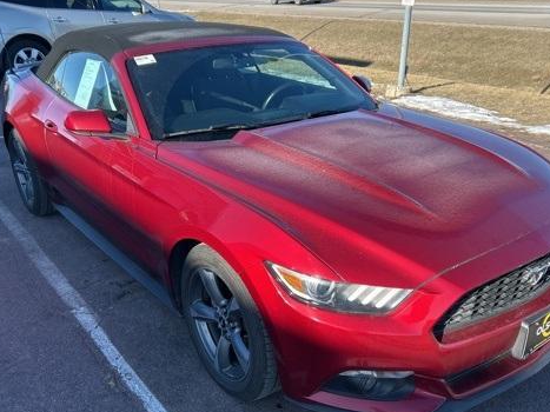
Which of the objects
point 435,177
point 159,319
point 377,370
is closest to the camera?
point 377,370

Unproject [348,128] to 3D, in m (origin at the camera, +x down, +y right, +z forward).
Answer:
(-0.44, 0.42, 3.26)

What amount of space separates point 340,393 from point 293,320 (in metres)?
0.35

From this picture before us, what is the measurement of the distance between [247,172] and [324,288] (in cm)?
79

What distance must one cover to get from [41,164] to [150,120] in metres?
1.74

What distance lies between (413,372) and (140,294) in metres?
2.09

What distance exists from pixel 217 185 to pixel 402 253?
0.93 metres

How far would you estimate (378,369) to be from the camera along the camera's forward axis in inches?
83.1

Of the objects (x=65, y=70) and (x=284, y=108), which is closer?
(x=284, y=108)

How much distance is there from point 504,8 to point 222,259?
25.1m

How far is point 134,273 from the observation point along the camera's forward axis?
3.30 meters

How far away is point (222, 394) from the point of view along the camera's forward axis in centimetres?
275

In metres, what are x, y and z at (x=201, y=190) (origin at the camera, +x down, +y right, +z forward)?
(-0.07, -0.33, 2.63)

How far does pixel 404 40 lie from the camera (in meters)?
10.1

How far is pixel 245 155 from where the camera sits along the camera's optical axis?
2.86 metres

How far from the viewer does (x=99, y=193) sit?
11.6 feet

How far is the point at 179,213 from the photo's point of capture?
270 centimetres

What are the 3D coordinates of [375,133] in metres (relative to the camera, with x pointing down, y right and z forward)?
(-0.41, 0.56, 3.20)

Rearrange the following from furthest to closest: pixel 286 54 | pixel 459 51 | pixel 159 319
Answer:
pixel 459 51, pixel 286 54, pixel 159 319

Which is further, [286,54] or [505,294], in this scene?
[286,54]

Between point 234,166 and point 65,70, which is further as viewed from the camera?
point 65,70

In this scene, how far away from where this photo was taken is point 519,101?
31.2 feet

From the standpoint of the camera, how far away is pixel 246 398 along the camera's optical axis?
255 centimetres
